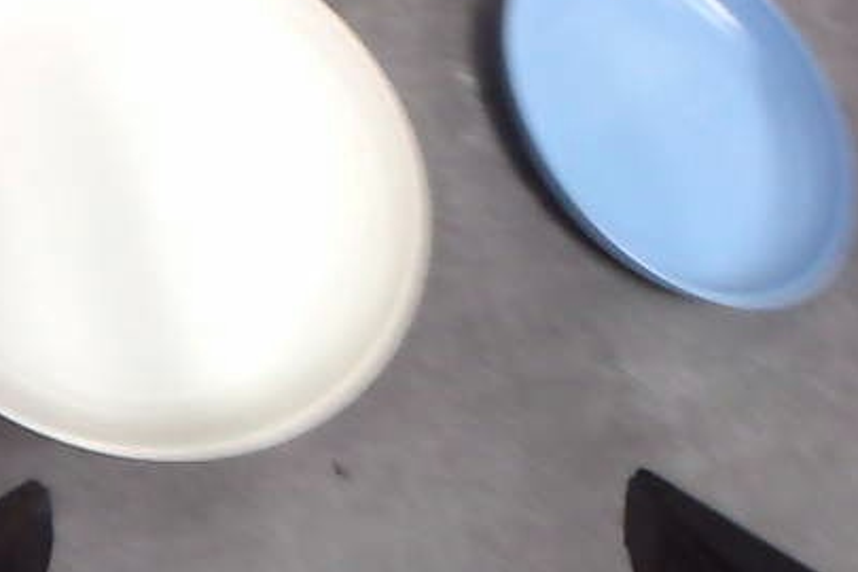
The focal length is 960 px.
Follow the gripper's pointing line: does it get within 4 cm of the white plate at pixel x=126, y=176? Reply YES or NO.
NO
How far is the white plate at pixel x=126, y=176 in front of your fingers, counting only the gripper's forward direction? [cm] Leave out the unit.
22.9
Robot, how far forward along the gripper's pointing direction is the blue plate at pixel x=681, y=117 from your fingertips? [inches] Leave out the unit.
14.5
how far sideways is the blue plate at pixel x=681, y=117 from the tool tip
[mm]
right 166
